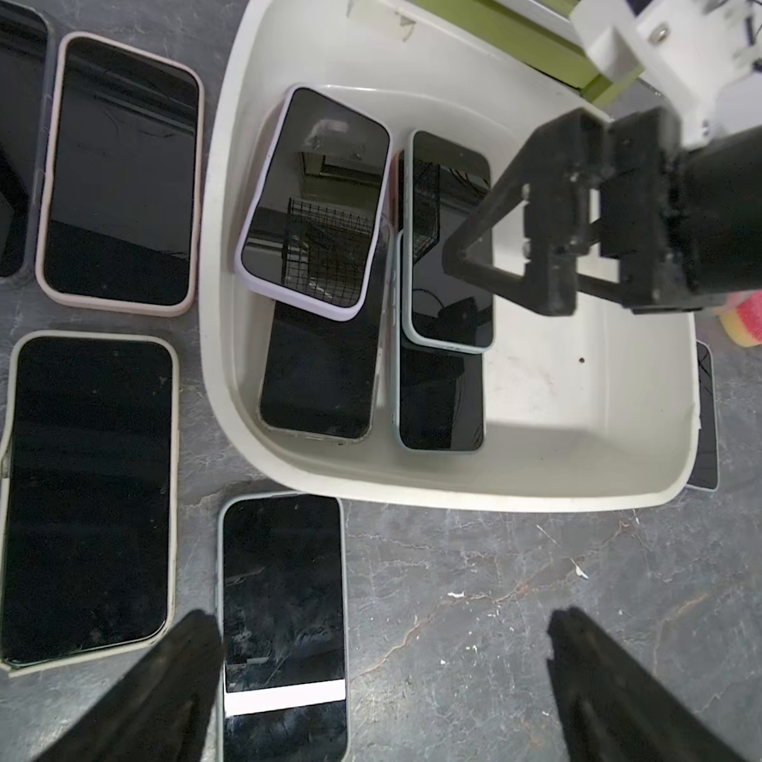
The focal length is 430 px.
Prompt: How far to the left or right of where the gripper is pointing is the phone at x=121, y=192 (cm)? Round it. Answer in a sentence.
Response: Measured left/right from the fingertips, the phone at x=121, y=192 sits 15 cm to the left.

Prompt: How far away along the pointing direction is the phone at x=121, y=192 from the gripper fingertips (cm)? Round it. Answer in a sentence.
Response: Counting only the direction the gripper points, the phone at x=121, y=192 is ahead of the jaw tips by 20 cm.

Prompt: camera view, up or down, to get the fingers pointed at the phone at x=121, y=192
Answer in a sentence.
Response: The gripper, to aim squarely at the phone at x=121, y=192, must move in the image up.

